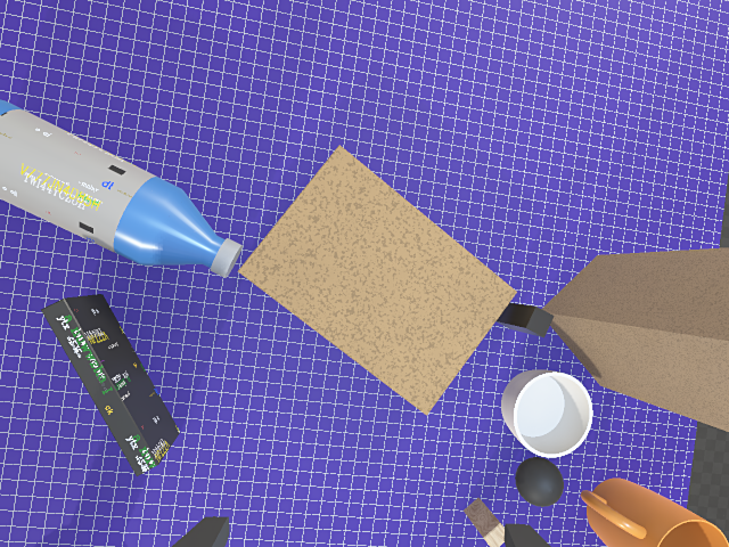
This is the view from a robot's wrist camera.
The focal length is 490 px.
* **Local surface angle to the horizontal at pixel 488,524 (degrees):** 89
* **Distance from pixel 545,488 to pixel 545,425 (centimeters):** 6
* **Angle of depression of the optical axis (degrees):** 81
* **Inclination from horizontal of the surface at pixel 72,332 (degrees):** 0
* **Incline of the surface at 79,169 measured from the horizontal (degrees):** 21
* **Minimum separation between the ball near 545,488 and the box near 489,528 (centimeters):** 3
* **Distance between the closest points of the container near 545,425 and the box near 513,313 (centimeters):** 4
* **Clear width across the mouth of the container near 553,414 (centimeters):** 7
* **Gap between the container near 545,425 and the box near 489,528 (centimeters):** 6
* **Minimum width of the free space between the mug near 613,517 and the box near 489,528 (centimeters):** 8
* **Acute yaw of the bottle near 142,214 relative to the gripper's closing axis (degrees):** 26
